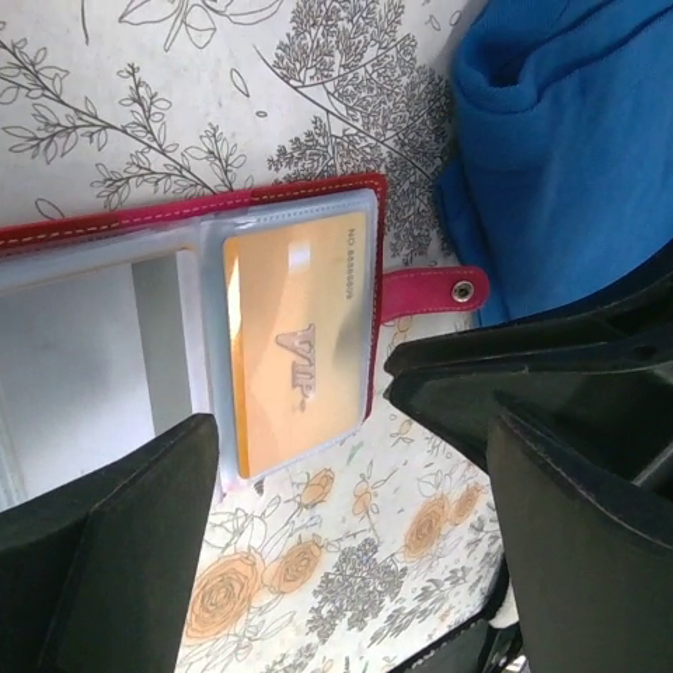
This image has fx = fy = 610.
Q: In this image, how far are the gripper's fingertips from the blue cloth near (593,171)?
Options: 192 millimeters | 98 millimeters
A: 192 millimeters
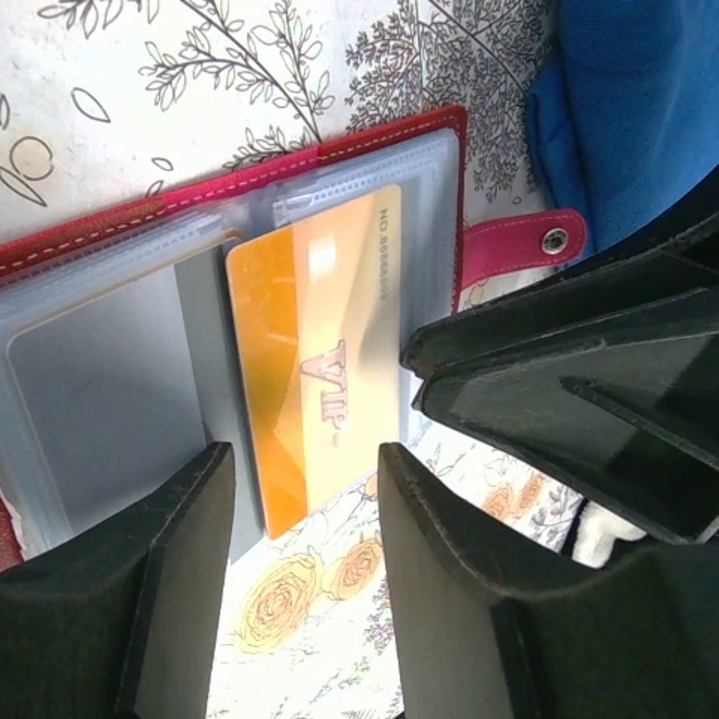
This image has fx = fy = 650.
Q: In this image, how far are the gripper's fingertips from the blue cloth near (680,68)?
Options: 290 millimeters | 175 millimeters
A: 175 millimeters
